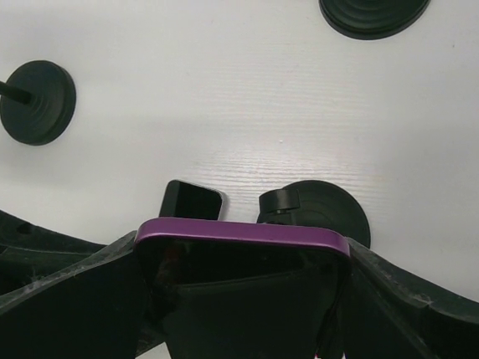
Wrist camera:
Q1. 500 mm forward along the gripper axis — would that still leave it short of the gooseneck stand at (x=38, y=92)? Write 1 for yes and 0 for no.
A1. 0

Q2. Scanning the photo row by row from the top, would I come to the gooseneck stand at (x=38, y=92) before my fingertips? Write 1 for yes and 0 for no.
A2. 1

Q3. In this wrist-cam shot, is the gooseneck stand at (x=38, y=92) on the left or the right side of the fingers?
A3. left

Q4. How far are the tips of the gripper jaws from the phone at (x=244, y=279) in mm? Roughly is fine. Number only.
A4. 31

